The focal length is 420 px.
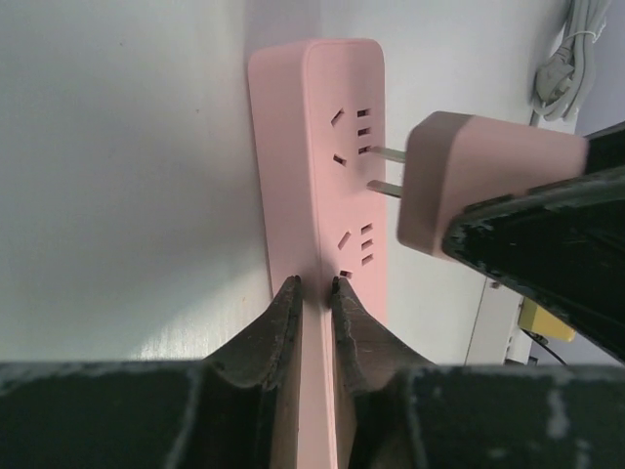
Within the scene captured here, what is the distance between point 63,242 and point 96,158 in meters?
0.023

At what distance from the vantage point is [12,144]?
93mm

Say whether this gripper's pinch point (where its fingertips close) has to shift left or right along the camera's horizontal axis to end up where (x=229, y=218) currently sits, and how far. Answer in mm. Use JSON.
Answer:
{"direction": "left", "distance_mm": 30}

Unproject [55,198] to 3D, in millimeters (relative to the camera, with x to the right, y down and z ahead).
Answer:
(-62, -9, 102)

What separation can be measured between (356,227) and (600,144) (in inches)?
3.06

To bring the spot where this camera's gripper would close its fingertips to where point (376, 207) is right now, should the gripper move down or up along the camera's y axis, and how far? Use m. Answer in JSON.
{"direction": "up", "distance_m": 0.029}

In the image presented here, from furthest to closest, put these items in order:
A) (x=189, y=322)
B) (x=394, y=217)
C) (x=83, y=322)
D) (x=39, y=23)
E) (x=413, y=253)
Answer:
(x=413, y=253) → (x=394, y=217) → (x=189, y=322) → (x=83, y=322) → (x=39, y=23)

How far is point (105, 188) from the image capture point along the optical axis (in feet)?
0.363

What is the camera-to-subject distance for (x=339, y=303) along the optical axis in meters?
0.118

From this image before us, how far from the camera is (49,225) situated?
102 millimetres

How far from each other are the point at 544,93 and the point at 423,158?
32.7 centimetres

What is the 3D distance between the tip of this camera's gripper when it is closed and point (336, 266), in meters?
0.010

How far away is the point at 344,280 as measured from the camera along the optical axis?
5.43 inches

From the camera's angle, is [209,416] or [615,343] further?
[615,343]

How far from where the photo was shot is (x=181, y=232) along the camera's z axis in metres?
0.131

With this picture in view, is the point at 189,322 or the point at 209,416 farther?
the point at 189,322

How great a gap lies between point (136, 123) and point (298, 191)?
5.1 centimetres

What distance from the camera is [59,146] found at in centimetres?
10.0

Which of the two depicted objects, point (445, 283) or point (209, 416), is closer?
point (209, 416)

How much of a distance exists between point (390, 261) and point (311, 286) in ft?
0.334

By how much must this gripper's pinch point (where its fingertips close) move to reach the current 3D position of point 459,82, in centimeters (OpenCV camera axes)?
(9.1, -11.4, 11.1)

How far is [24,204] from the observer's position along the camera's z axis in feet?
0.319

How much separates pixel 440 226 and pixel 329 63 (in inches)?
2.33

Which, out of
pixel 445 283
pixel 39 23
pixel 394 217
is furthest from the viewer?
pixel 445 283

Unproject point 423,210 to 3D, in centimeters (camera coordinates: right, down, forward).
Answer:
(3.3, -0.7, 12.6)

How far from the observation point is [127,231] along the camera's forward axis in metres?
0.117

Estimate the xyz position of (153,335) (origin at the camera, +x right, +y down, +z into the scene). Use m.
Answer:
(-0.049, 0.031, 0.130)
